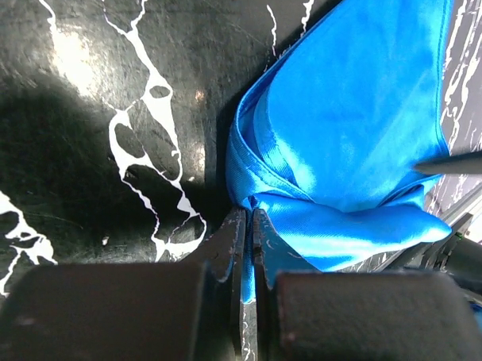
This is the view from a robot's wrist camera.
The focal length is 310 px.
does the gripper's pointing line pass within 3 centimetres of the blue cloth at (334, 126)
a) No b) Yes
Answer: a
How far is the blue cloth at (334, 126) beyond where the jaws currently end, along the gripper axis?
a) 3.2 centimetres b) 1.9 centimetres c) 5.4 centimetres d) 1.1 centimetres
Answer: c
